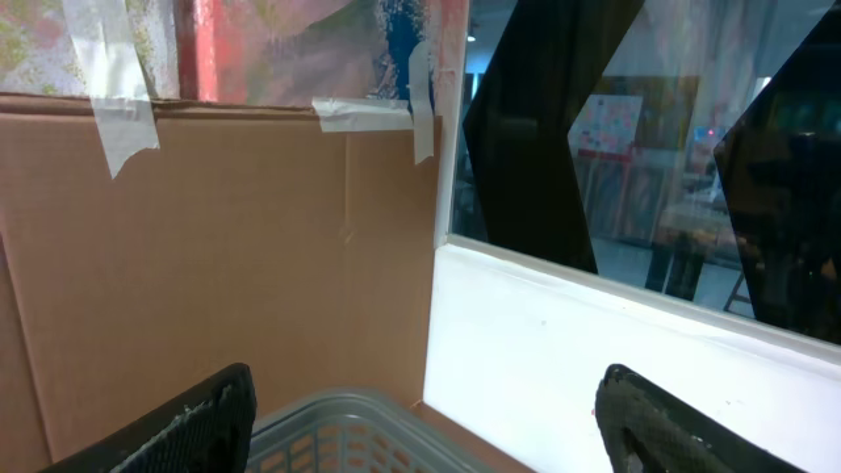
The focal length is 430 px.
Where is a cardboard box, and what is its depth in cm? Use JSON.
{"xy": [241, 255], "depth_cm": 53.1}
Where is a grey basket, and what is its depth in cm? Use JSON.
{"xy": [346, 431], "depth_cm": 50.6}
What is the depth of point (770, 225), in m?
0.528
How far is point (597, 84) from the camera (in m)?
0.637
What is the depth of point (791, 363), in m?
0.520
